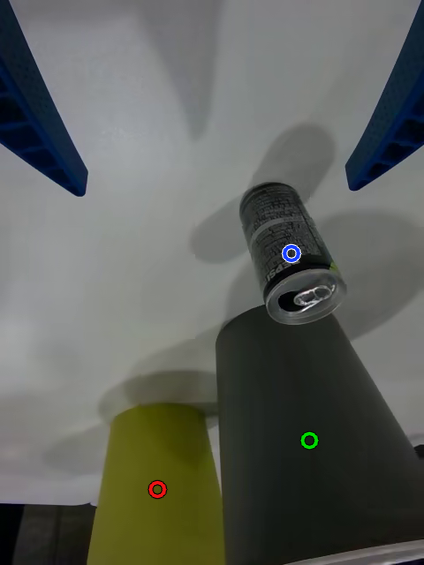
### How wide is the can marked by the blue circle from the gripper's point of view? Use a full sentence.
The breadth of the can marked by the blue circle is about 2 in.

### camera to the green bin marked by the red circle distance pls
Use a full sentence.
In camera coordinates, the green bin marked by the red circle has a depth of 17 in.

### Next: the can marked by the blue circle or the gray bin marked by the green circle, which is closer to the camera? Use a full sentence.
The can marked by the blue circle and the gray bin marked by the green circle differ in depth, and the closer of them is the can.

